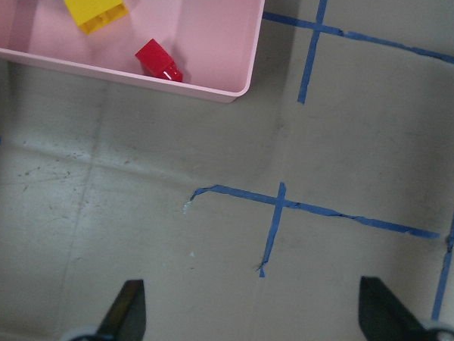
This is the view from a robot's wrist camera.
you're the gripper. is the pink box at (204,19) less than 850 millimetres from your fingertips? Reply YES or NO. YES
